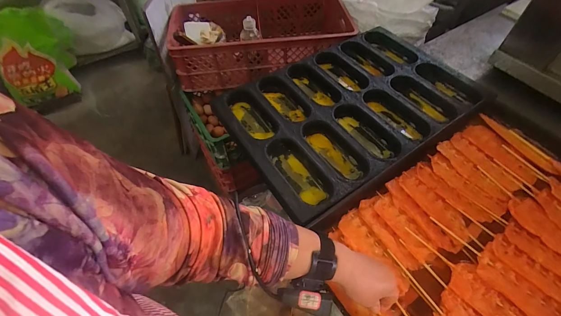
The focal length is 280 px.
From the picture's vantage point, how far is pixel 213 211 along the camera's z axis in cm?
30.2

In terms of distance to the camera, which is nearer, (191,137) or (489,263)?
(489,263)

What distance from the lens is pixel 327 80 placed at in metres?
0.738

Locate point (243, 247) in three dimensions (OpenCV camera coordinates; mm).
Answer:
(-42, 101, 316)

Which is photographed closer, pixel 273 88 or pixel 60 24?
pixel 273 88

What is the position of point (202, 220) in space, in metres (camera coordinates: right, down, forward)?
(-0.080, 0.063, 0.284)

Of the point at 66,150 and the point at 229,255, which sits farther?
the point at 229,255

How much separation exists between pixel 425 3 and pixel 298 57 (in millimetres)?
498

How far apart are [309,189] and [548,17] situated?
770mm

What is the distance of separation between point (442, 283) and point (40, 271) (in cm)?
54.4

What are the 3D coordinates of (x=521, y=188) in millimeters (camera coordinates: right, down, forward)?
(498, 63, 573)

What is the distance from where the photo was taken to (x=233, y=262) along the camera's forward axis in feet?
1.048

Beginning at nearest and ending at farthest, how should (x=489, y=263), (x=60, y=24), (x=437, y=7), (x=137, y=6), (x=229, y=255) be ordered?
1. (x=229, y=255)
2. (x=489, y=263)
3. (x=437, y=7)
4. (x=60, y=24)
5. (x=137, y=6)

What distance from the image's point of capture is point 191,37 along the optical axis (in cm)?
100.3

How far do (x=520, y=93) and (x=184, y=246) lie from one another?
1.064 meters

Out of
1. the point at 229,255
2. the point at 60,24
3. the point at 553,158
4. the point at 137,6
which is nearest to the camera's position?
the point at 229,255

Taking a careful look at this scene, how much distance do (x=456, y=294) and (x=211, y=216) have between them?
16.51 inches

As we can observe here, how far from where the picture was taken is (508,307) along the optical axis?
44.4cm

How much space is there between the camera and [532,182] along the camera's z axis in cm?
57.8

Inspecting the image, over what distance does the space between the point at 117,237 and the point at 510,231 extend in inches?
24.88

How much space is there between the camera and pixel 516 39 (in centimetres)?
78.5

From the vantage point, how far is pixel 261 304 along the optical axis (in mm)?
900

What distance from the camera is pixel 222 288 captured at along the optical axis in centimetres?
117.5
